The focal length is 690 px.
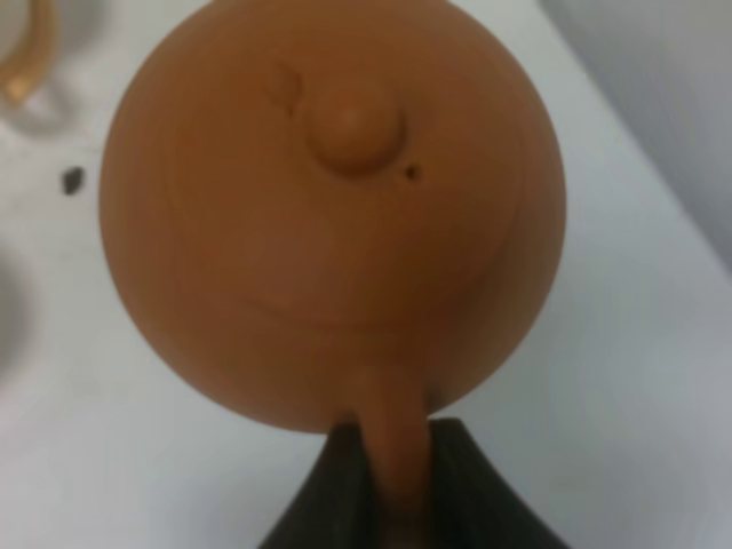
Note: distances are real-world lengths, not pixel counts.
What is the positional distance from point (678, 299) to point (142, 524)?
0.22 meters

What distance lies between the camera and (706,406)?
0.29m

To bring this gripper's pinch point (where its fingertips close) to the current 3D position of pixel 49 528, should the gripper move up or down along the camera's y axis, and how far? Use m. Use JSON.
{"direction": "down", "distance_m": 0.040}

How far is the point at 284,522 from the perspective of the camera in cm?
8.6

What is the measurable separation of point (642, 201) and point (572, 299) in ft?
0.17

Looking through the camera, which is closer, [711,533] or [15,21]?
[15,21]

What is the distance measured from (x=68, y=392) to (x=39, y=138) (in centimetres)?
7.6

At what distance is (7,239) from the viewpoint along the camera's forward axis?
7.91 inches

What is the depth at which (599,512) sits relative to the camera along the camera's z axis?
0.865 ft

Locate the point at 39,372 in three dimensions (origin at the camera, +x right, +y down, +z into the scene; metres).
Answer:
(-0.094, 0.027, 0.200)

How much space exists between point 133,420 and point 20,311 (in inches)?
1.76

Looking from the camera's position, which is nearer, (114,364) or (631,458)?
(114,364)

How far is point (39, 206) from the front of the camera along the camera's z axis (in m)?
0.21

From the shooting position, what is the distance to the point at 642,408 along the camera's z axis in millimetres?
279

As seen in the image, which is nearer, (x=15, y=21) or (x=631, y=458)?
(x=15, y=21)

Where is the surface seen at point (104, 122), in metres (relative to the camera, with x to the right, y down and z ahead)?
(-0.082, -0.047, 0.218)

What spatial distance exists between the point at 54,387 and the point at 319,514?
5.55 inches

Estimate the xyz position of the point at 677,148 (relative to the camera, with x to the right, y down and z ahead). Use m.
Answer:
(0.141, -0.058, 0.320)

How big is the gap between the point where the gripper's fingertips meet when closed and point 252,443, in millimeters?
108

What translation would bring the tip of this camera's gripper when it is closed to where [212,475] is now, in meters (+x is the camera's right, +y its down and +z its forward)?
(-0.050, 0.030, 0.092)

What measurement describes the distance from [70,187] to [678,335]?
23.7 cm

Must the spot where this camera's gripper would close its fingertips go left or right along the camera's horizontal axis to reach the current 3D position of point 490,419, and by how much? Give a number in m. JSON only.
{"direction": "right", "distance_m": 0.042}

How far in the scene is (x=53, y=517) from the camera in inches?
7.64

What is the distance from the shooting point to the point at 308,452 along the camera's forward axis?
22.4 centimetres

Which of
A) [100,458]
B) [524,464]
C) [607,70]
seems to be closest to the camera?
[100,458]

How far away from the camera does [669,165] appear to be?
325 millimetres

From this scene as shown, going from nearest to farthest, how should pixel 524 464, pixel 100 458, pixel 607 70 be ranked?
1. pixel 100 458
2. pixel 524 464
3. pixel 607 70
